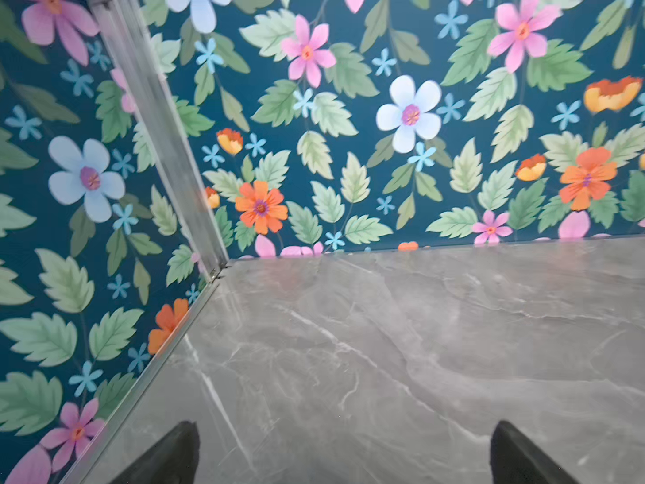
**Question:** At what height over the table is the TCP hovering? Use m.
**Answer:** I'd estimate 0.152 metres.

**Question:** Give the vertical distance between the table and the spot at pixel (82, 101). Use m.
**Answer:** Its height is 0.248 metres.

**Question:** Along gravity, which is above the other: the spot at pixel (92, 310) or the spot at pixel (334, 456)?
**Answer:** It's the spot at pixel (92, 310).

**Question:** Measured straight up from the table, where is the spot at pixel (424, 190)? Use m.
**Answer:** Its height is 0.074 metres.

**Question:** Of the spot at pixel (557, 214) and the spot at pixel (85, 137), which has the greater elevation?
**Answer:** It's the spot at pixel (85, 137).

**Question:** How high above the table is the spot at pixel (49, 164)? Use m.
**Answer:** It's 0.201 metres up.

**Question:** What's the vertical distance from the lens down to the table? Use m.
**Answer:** The camera is at 0.245 metres.

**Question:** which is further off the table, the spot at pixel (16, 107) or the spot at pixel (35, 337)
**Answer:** It's the spot at pixel (16, 107).

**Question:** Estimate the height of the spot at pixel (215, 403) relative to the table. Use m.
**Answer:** Its height is 0.000 metres.

